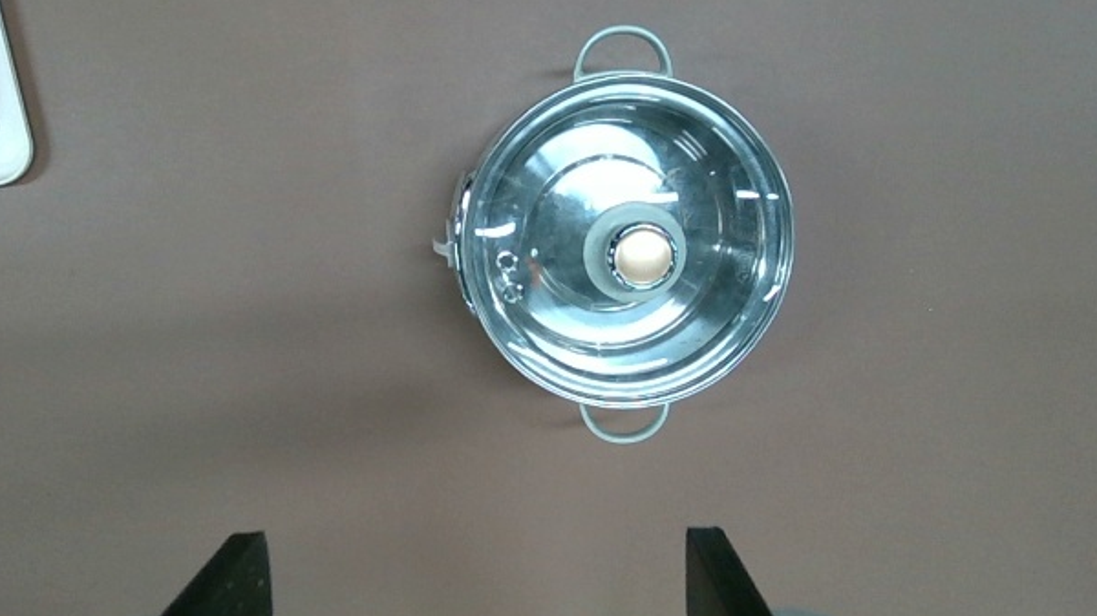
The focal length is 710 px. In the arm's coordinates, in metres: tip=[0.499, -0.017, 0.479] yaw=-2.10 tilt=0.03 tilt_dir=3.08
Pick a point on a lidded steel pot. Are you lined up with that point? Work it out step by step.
Lidded steel pot: pixel (629, 254)
Going straight down, the gripper lands at: (499, 293)
Gap right in the picture ≈ 0.086 m
Gap up in the picture ≈ 0.035 m
Picture right, in the arm's axes = (cos(yaw), sin(yaw)) = (cos(-2.10), sin(-2.10)) = (-0.505, -0.863)
Picture up, in the arm's axes = (-sin(yaw), cos(yaw)) = (0.863, -0.505)
Move = gap right × picture right + gap up × picture up = 0.086 × (-0.505, -0.863) + 0.035 × (0.863, -0.505) = (-0.013, -0.092) m
Goal = tip + move = (0.499, -0.017) + (-0.013, -0.092) = (0.486, -0.109) m
Length of the move = √((-0.013)² + (-0.092)²) = 0.093 m
Lined up (within 0.02 m)? 0.093 ≥ 0.02, so no
